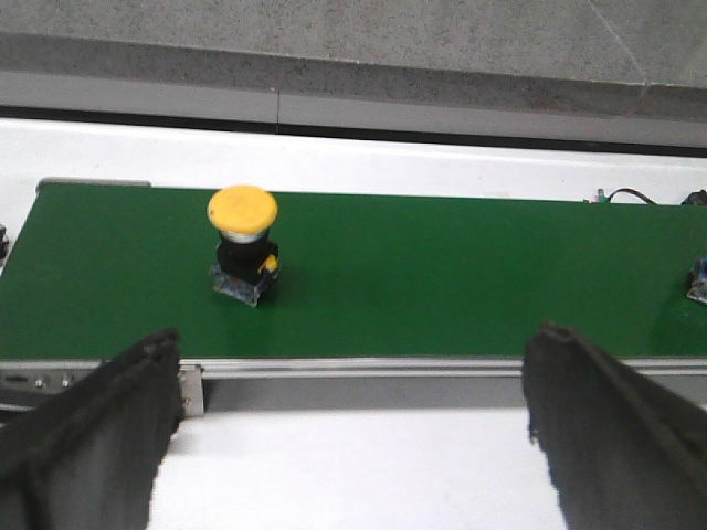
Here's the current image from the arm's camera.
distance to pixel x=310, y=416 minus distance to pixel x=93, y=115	-17.9cm
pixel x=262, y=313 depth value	34.5cm
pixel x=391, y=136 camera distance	59.9cm
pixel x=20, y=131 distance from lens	52.6cm
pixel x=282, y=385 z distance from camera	38.8cm
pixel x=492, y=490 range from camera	35.6cm
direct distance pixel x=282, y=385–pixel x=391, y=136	31.8cm
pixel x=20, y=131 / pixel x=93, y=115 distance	6.7cm
